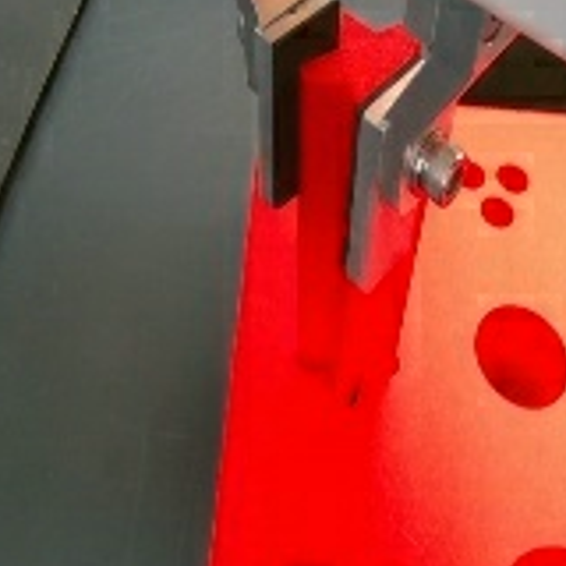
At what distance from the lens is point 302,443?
19.2 centimetres

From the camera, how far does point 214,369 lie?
266mm

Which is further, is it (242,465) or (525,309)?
(525,309)

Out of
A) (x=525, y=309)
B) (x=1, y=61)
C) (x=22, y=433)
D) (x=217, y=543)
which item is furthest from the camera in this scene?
(x=1, y=61)

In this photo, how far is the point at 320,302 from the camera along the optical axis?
6.70 inches

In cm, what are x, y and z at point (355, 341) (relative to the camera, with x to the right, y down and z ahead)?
(2.3, 1.4, 17.3)

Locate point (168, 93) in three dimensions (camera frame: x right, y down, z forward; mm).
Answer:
(-74, -92, 368)

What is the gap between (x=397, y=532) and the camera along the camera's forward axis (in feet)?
0.578

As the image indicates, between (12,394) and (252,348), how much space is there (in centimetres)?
12.5

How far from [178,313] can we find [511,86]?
8.86 inches

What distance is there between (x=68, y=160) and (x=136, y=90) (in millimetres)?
61

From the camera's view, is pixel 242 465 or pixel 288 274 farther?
pixel 288 274

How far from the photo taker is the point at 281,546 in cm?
17.4

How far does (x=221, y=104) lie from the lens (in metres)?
0.363

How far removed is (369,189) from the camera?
0.129m

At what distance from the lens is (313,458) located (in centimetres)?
18.9

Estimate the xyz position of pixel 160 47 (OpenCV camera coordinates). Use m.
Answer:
(-0.084, -0.122, 0.393)

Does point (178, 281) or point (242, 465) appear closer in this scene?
point (242, 465)

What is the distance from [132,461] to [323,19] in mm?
169

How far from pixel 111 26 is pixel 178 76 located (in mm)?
69

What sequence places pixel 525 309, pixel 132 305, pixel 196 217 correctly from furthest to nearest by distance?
1. pixel 196 217
2. pixel 132 305
3. pixel 525 309

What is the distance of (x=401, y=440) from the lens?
19.3 centimetres

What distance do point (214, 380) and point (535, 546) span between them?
0.487 feet
